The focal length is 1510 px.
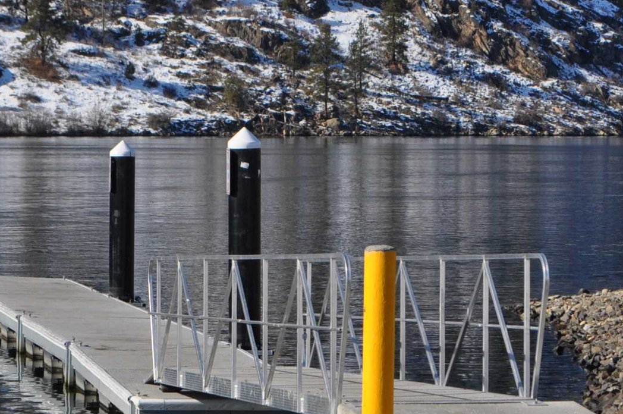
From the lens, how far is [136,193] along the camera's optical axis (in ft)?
158

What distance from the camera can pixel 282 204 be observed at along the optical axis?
4522 cm

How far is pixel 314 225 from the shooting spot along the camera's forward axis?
37906mm

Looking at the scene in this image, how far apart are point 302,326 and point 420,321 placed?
1.25 meters

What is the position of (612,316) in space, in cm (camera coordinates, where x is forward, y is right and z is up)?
(2145, 430, -157)

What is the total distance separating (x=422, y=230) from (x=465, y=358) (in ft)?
58.3

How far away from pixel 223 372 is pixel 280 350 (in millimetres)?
1674

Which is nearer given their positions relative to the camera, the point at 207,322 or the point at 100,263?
the point at 207,322

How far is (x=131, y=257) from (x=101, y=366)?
6.96 meters

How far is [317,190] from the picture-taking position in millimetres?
52406

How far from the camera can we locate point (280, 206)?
147 ft

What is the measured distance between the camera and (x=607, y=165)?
248ft

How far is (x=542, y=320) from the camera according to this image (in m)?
10.8

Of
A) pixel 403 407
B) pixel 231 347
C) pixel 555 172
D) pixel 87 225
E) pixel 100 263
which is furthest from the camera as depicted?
pixel 555 172

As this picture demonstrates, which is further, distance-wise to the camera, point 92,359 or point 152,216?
point 152,216

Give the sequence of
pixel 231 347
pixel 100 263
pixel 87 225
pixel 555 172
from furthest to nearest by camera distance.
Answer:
pixel 555 172, pixel 87 225, pixel 100 263, pixel 231 347

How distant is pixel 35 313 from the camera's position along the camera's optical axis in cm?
1921

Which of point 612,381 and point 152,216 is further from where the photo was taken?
point 152,216

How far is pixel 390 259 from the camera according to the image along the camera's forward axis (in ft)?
26.9

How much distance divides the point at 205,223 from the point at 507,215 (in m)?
8.75

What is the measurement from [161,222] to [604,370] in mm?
22340

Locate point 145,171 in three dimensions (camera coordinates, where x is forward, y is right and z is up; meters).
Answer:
(67.05, -7.28, 1.58)

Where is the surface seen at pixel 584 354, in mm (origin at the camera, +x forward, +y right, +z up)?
(19083, 3476, -1880)
